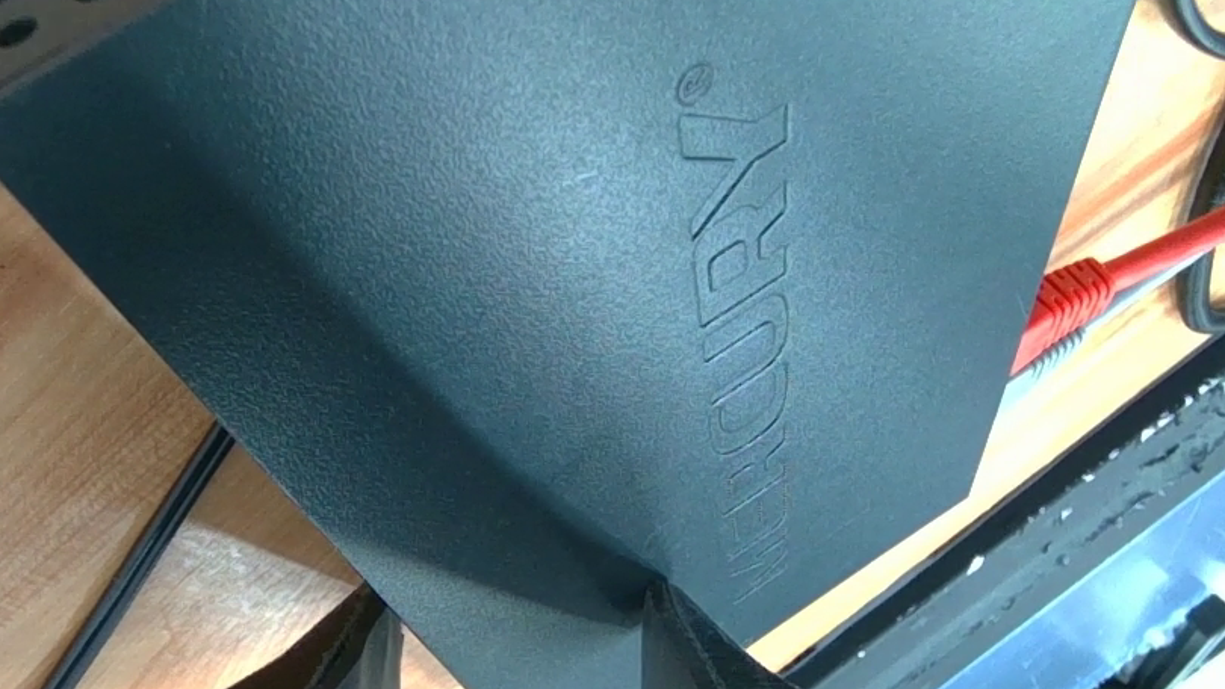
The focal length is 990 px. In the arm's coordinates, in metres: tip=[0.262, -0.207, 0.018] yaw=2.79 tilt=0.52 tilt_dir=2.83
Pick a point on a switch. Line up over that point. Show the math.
Switch: at (517, 268)
Going straight down, the gripper lands at: (517, 607)
Gap right in the picture ≈ -0.008 m
Gap up in the picture ≈ 0.073 m
Picture right, in the arm's axes = (cos(yaw), sin(yaw)) = (cos(2.79), sin(2.79)) = (-0.939, 0.344)
Picture up, in the arm's axes = (-sin(yaw), cos(yaw)) = (-0.344, -0.939)
Move = gap right × picture right + gap up × picture up = -0.008 × (-0.939, 0.344) + 0.073 × (-0.344, -0.939) = (-0.018, -0.071) m
Goal = tip + move = (0.262, -0.207) + (-0.018, -0.071) = (0.244, -0.278) m
Length of the move = √((-0.018)² + (-0.071)²) = 0.073 m
Lined up before moving (within 0.02 m)? 0.073 ≥ 0.02, so no
